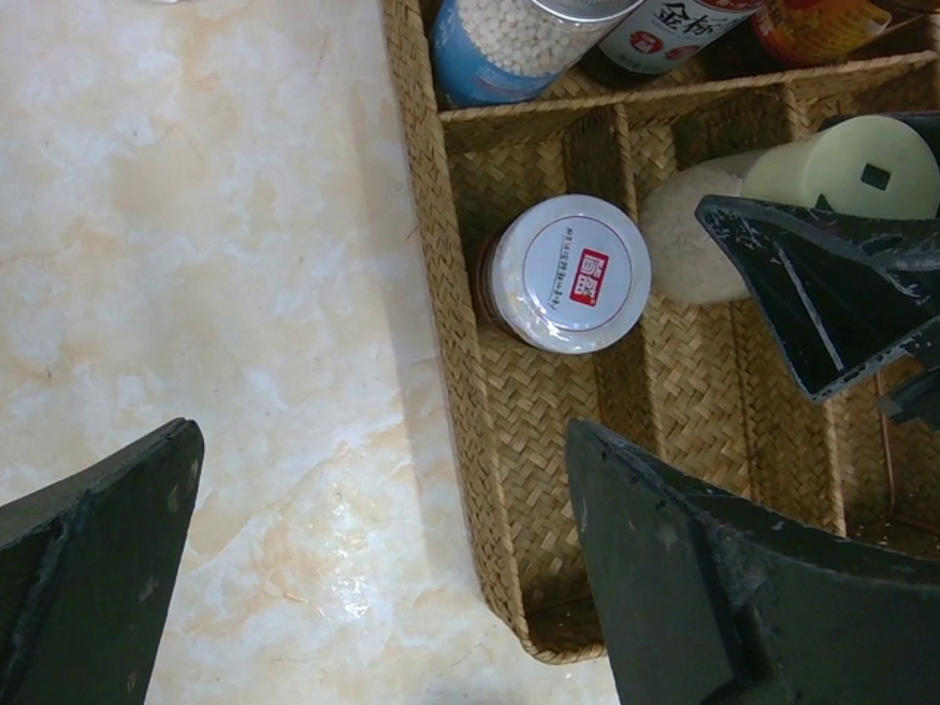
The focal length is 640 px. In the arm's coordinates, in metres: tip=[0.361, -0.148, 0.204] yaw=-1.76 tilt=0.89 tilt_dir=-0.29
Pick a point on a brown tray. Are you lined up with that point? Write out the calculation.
Brown tray: pixel (688, 388)
Spot straight below the gripper: (336, 394)
Error right in the image ≈ 0.197 m
Error up in the image ≈ 0.003 m
Image right, in the arm's axes = (cos(yaw), sin(yaw)) = (cos(-1.76), sin(-1.76)) = (-0.188, -0.982)
Image up, in the arm's axes = (-sin(yaw), cos(yaw)) = (0.982, -0.188)
Move = error right * image right + error up * image up = 0.197 * (-0.188, -0.982) + 0.003 * (0.982, -0.188) = (-0.034, -0.194) m
Goal = tip + move = (0.361, -0.148) + (-0.034, -0.194) = (0.327, -0.342) m
Length of the move = sqrt((-0.034)^2 + (-0.194)^2) = 0.197 m
Lined up (within 0.02 m)? 0.197 >= 0.02, so no
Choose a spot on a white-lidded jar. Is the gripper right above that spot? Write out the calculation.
White-lidded jar: pixel (563, 272)
Spot straight below the gripper: (336, 394)
Error right in the image ≈ 0.081 m
Error up in the image ≈ 0.052 m
Image right, in the arm's axes = (cos(yaw), sin(yaw)) = (cos(-1.76), sin(-1.76)) = (-0.188, -0.982)
Image up, in the arm's axes = (-sin(yaw), cos(yaw)) = (0.982, -0.188)
Move = error right * image right + error up * image up = 0.081 * (-0.188, -0.982) + 0.052 * (0.982, -0.188) = (0.036, -0.089) m
Goal = tip + move = (0.361, -0.148) + (0.036, -0.089) = (0.397, -0.237) m
Length of the move = sqrt(0.036^2 + (-0.089)^2) = 0.096 m
Lined up (within 0.02 m)? 0.096 >= 0.02, so no
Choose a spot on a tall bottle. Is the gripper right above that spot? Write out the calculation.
Tall bottle: pixel (666, 37)
Spot straight below the gripper: (336, 394)
Error right in the image ≈ 0.140 m
Error up in the image ≈ 0.161 m
Image right, in the arm's axes = (cos(yaw), sin(yaw)) = (cos(-1.76), sin(-1.76)) = (-0.188, -0.982)
Image up, in the arm's axes = (-sin(yaw), cos(yaw)) = (0.982, -0.188)
Move = error right * image right + error up * image up = 0.140 * (-0.188, -0.982) + 0.161 * (0.982, -0.188) = (0.132, -0.168) m
Goal = tip + move = (0.361, -0.148) + (0.132, -0.168) = (0.493, -0.316) m
Length of the move = sqrt(0.132^2 + (-0.168)^2) = 0.214 m
Lined up (within 0.02 m)? 0.214 >= 0.02, so no
